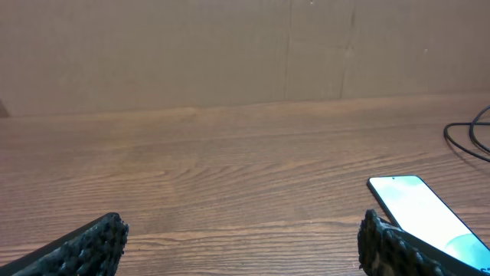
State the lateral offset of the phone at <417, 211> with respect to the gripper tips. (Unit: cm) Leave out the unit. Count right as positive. 21.0
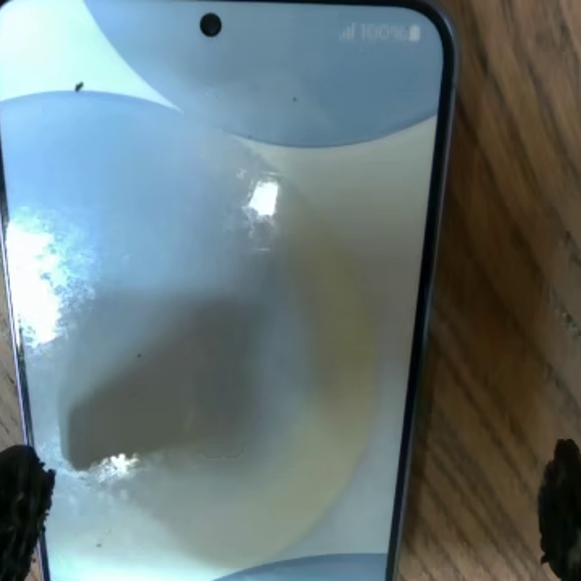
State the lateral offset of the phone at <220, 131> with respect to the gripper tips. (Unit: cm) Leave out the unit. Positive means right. -1.2
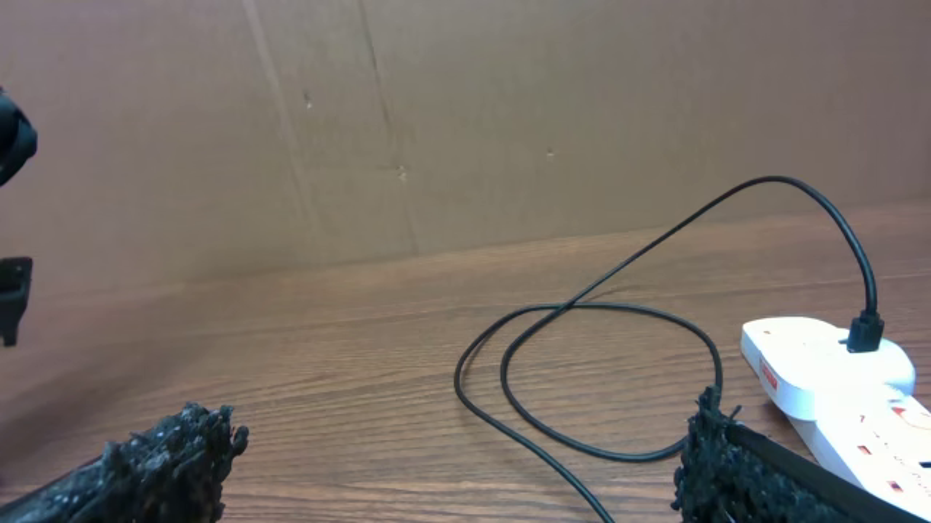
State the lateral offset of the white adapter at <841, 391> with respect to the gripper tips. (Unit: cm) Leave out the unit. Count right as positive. 21.4
